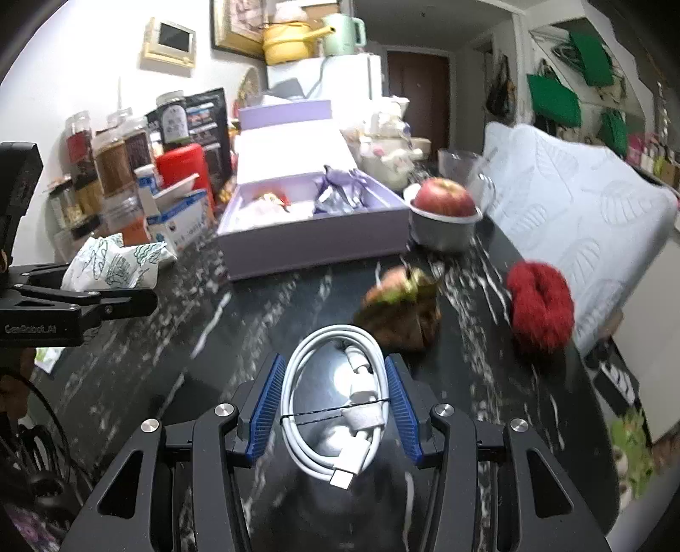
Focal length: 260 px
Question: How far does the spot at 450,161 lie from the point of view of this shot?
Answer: Approximately 13.0 inches

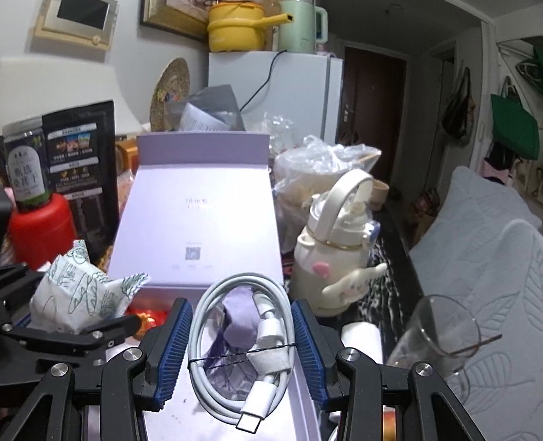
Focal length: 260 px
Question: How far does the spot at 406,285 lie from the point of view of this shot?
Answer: Approximately 16.6 inches

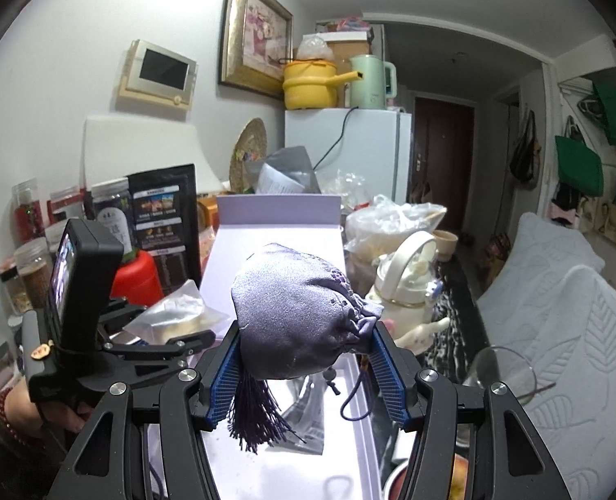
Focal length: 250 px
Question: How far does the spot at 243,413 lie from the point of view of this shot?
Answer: Approximately 3.9 inches

